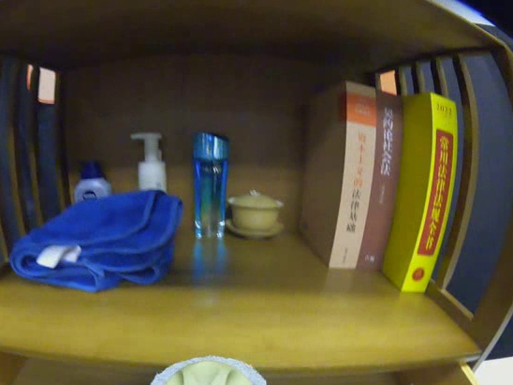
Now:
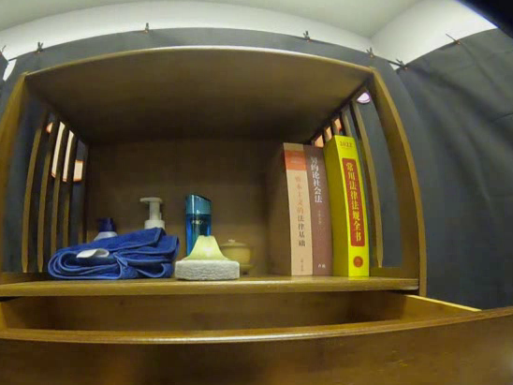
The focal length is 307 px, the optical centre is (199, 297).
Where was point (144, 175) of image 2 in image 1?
[139, 102]
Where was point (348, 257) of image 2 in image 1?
[408, 267]
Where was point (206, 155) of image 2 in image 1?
[226, 73]
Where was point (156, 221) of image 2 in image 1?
[154, 164]
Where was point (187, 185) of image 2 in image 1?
[198, 115]
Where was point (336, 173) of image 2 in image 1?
[420, 145]
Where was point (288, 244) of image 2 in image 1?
[332, 225]
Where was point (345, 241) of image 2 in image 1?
[411, 246]
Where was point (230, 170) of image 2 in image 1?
[260, 95]
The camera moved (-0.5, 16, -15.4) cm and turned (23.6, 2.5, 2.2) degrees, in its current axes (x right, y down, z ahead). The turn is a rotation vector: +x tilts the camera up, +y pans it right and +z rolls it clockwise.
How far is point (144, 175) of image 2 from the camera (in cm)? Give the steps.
In image 1: (139, 102)
Lens distortion: too large to triangulate
Depth by eye: about 71.8 cm
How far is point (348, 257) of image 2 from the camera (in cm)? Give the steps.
In image 1: (408, 267)
Lens distortion: too large to triangulate
Depth by eye: about 47.5 cm
